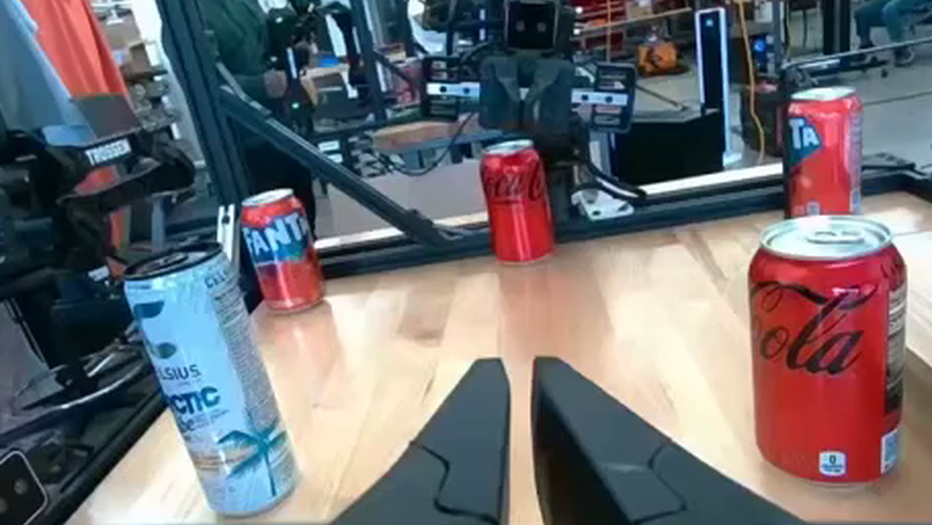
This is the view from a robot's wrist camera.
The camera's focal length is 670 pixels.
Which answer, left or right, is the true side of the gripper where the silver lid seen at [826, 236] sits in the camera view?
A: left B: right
B
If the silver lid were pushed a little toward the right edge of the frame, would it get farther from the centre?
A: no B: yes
B
